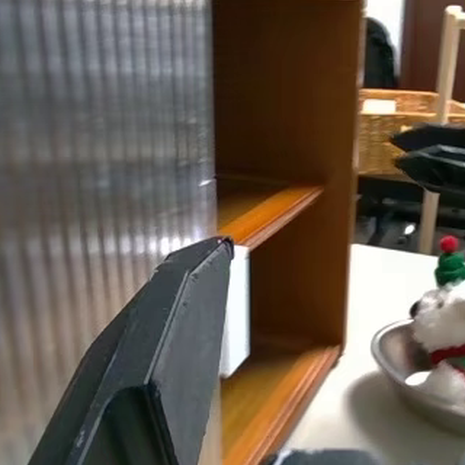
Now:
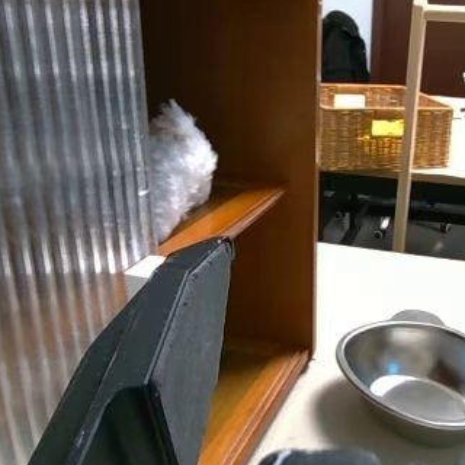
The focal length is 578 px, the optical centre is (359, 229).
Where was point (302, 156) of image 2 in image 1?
[341, 158]
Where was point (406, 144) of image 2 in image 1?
hidden
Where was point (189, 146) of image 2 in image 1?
moved
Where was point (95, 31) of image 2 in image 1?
[171, 34]
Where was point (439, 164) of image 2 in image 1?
out of view
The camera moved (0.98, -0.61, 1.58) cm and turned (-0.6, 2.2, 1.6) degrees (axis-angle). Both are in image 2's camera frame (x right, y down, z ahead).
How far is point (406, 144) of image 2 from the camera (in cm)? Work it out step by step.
Match in image 1: hidden, so can't triangulate
Estimated depth ≈ 112.1 cm
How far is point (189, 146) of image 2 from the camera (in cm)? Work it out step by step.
Match in image 1: it moved, so can't triangulate
Estimated depth ≈ 36.3 cm
